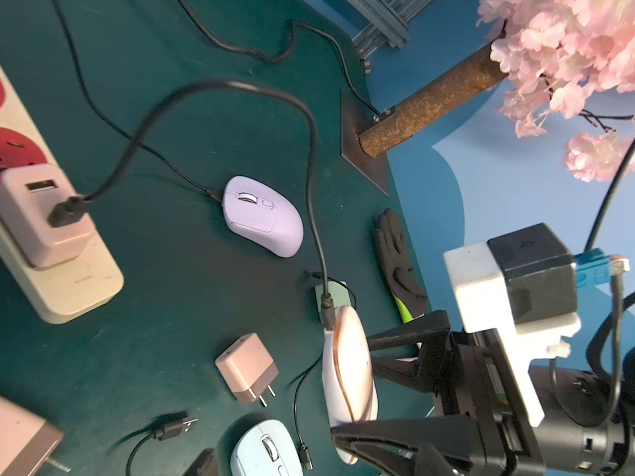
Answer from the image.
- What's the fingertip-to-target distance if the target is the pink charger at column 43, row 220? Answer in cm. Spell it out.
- Sixteen centimetres.
